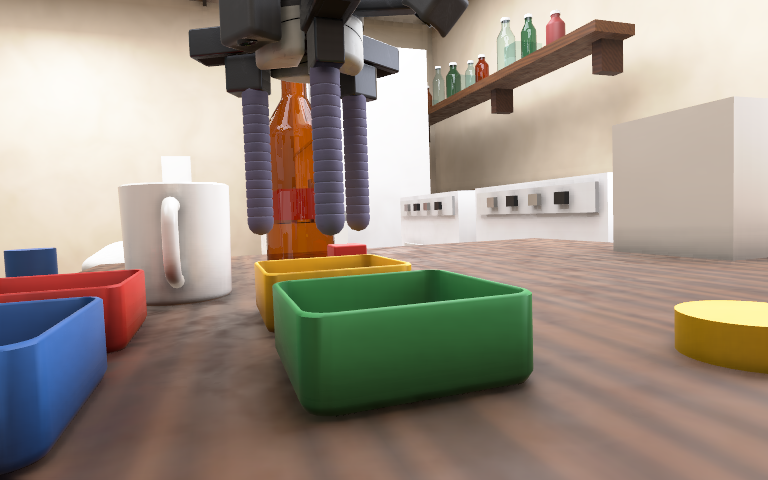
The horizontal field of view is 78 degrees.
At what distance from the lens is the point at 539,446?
0.13 meters

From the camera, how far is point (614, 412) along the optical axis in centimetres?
15.2

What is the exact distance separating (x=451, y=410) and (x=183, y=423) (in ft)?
0.29

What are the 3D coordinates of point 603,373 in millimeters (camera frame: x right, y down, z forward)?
(87, 53, 188)

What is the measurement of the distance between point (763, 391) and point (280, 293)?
180 mm

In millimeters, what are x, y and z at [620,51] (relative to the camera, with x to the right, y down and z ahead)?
(1127, -898, 2273)

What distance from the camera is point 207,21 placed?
3.96 m

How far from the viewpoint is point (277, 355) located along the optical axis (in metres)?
0.23

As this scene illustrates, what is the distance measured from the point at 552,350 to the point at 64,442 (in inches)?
7.53

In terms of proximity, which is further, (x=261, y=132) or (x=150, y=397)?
(x=261, y=132)

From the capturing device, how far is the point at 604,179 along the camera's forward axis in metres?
1.22

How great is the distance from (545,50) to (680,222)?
7.058ft

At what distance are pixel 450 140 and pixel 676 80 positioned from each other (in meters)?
2.29

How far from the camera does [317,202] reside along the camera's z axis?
268 mm

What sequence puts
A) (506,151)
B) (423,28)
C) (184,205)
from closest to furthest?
(184,205) → (506,151) → (423,28)

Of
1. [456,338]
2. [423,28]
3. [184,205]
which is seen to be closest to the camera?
[456,338]

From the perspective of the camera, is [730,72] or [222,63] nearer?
[222,63]

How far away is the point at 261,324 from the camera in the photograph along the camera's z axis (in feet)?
0.97

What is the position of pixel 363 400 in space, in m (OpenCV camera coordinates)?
(-0.007, 0.052, 0.155)

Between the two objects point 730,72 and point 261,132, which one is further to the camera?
point 730,72

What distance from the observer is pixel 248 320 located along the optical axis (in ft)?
1.02

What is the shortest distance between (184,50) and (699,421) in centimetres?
444.9

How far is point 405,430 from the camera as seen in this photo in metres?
0.14
